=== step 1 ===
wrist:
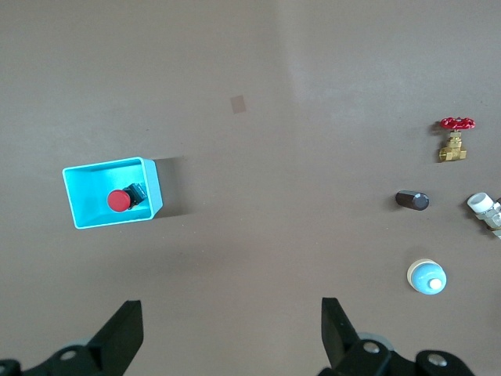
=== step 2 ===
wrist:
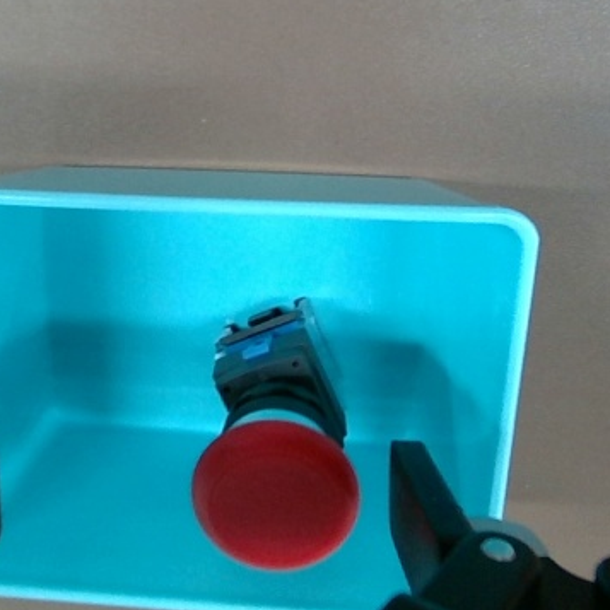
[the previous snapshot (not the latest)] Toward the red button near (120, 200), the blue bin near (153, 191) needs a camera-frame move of 45 mm left, 16 mm down and 32 mm back.
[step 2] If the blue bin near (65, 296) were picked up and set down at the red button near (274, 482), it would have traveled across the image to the right.
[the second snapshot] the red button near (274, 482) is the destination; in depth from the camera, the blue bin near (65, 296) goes closer
